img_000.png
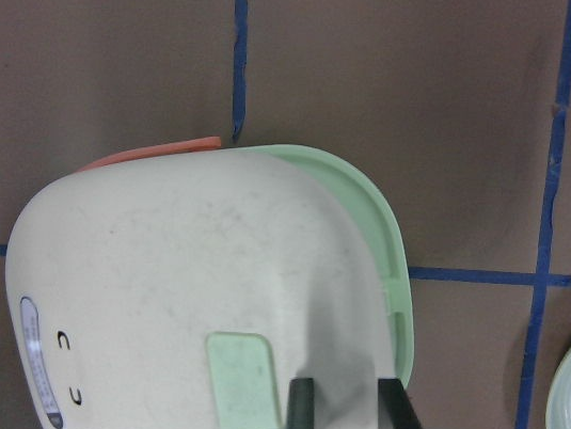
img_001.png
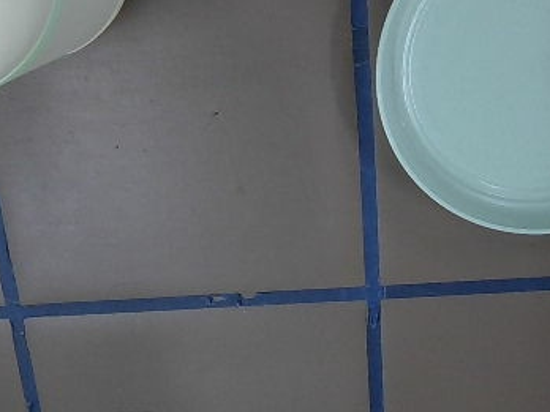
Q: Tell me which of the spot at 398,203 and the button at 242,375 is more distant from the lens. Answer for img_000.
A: the spot at 398,203
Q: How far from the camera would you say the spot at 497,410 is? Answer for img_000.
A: 39.6 centimeters
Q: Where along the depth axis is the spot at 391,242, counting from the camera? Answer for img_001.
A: 47.7 centimeters
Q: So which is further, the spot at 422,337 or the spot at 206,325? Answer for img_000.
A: the spot at 422,337
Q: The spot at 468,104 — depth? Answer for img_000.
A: 36.4 centimeters
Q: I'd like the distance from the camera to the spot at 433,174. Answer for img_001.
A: 44.2 centimeters
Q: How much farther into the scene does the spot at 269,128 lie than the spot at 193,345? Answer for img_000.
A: 20.7 centimeters
